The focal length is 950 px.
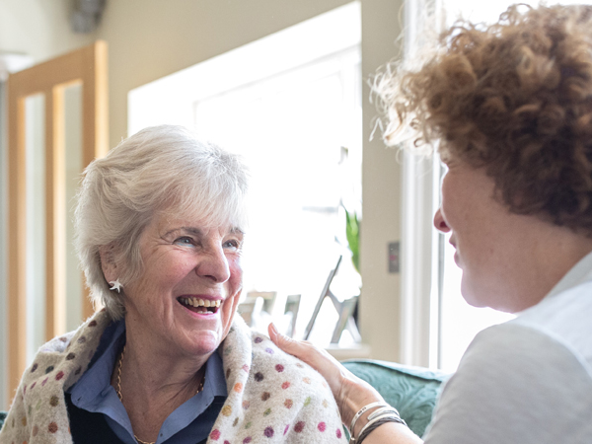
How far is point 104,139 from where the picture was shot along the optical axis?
13.3 feet

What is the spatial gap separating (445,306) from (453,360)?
0.16 m

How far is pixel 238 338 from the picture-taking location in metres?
1.53

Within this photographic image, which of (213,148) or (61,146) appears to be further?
(61,146)

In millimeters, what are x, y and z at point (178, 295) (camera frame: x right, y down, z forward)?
(-192, 120, 1545)

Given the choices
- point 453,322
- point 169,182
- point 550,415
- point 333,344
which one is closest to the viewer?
point 550,415

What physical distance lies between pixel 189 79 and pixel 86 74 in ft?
1.49

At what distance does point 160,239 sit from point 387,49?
1642 millimetres

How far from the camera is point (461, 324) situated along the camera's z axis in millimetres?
2872

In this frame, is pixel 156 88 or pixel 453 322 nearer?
pixel 453 322

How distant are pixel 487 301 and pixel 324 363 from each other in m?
0.56

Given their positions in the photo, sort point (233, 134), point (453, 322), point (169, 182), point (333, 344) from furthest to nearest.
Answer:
point (233, 134) > point (333, 344) > point (453, 322) > point (169, 182)

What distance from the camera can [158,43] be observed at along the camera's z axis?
4.29 m

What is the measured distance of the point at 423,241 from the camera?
9.50 feet

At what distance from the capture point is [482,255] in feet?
2.86

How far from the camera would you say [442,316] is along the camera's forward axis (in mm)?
2867

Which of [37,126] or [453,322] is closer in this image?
[453,322]

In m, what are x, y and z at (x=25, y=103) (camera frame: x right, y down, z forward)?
(-1.32, -0.58, 4.56)

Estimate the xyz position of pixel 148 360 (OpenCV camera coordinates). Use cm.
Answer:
(-24, 23, 157)

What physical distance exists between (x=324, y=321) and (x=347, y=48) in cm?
102

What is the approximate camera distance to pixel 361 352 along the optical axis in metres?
3.17

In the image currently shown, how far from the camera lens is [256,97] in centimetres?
415

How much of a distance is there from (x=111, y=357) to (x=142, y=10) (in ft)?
10.2
